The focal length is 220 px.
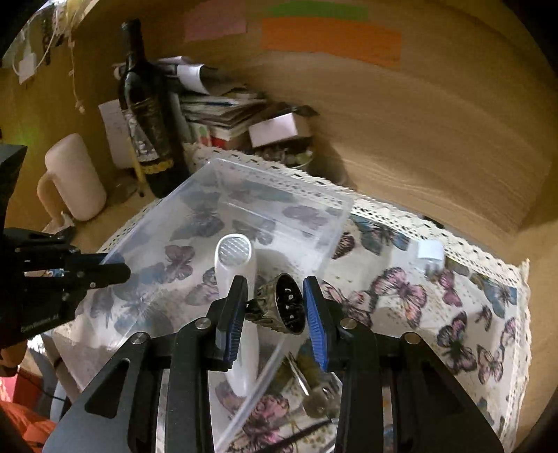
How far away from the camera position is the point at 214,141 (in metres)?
0.293

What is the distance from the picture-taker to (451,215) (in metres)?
0.276

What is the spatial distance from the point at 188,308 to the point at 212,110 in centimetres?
24.1

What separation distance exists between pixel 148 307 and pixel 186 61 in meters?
0.303

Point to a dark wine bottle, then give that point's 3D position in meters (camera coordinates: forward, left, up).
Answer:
(150, 115), at (0.220, 0.162, 0.153)

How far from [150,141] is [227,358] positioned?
28.9 centimetres

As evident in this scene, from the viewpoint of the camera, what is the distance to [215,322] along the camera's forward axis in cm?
8.0

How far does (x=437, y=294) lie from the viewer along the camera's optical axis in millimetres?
197

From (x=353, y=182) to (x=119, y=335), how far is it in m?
0.401

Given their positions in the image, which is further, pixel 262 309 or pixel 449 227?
pixel 449 227

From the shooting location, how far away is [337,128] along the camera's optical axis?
0.301 m

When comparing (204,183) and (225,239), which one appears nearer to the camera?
(225,239)

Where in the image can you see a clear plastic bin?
[279, 188]

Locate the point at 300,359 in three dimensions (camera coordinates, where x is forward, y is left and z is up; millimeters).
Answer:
(164, -24, -112)

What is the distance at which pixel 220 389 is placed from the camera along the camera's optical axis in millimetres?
143

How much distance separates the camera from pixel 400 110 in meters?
0.229

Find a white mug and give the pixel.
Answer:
(73, 178)

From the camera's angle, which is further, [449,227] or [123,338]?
[449,227]

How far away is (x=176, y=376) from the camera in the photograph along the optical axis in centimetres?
5.0

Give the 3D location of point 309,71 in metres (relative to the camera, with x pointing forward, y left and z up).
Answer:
(0.255, -0.054, 0.239)
